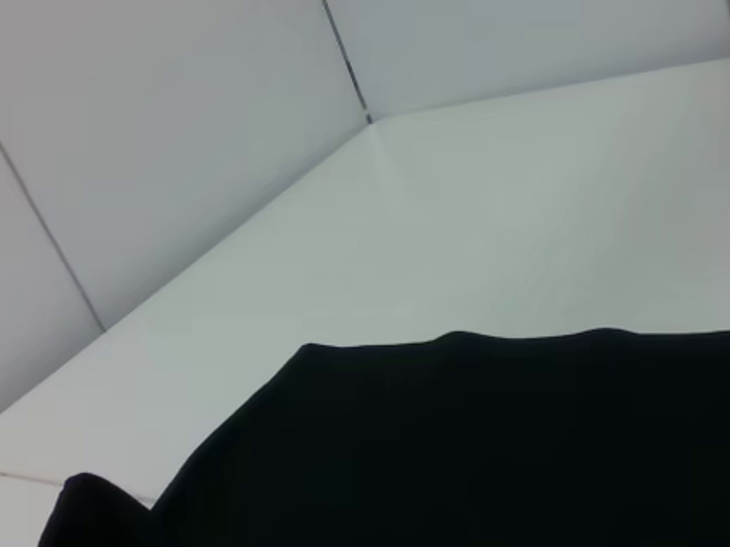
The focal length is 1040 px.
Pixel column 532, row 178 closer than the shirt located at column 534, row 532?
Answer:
no
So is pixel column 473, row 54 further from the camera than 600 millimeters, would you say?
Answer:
yes
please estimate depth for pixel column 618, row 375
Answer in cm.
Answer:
Close to 52.6 centimeters.
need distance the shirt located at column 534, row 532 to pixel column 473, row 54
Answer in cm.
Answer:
The distance is about 65.8 centimeters.
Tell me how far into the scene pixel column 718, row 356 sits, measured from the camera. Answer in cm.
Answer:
I'd say 51.0 centimeters.
